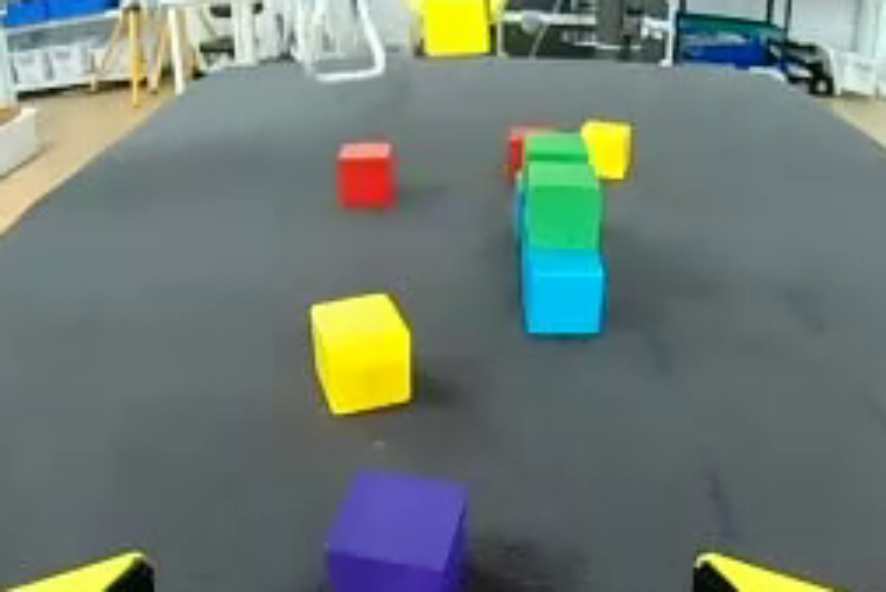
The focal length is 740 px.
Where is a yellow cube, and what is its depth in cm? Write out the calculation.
Position in the image: (362, 341)
Edges: (353, 298), (372, 408)
Apparent size = √((372 − 353)² + (408 − 298)²) = 112 px
True size ≈ 4.1 cm
Depth = focal length × true size ÷ apparent size = 740 × 4.1 ÷ 112 = 27.1 cm
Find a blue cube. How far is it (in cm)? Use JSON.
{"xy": [562, 281], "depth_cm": 29.9}
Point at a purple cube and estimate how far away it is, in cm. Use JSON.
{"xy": [400, 527], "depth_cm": 17.5}
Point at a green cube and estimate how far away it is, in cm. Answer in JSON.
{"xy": [562, 190], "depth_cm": 30.0}
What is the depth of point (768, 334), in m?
0.308
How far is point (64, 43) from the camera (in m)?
4.131
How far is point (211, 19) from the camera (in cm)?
383.6
